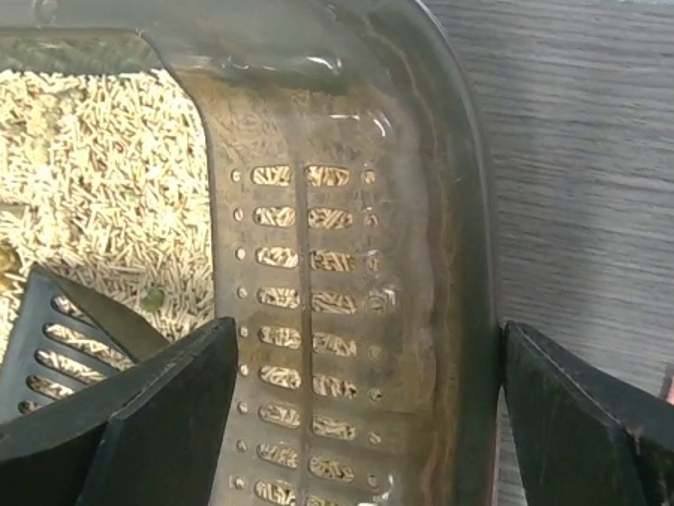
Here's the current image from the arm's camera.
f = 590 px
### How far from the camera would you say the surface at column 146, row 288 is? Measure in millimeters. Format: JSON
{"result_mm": 243}

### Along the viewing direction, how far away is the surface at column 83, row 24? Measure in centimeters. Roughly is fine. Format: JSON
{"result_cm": 15}

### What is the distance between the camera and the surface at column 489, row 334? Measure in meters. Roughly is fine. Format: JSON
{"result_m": 0.14}

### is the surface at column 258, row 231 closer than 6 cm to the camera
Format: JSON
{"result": false}

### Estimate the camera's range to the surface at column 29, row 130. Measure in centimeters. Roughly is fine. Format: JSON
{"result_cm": 24}

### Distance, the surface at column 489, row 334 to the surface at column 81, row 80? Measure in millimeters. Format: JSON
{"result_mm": 199}

